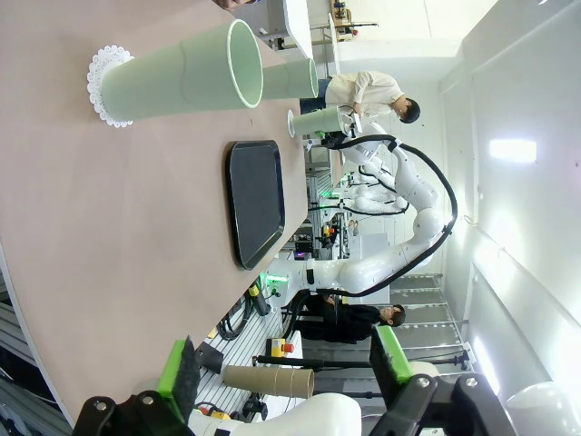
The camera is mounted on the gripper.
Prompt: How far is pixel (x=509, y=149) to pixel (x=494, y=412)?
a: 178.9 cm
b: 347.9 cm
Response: b

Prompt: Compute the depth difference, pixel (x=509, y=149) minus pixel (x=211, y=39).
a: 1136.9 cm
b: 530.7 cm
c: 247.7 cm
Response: c

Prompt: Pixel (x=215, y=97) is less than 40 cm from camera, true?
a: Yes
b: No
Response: a

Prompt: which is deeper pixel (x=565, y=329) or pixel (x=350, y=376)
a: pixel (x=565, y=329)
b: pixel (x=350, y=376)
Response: b

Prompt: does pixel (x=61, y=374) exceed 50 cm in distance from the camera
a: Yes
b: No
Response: b

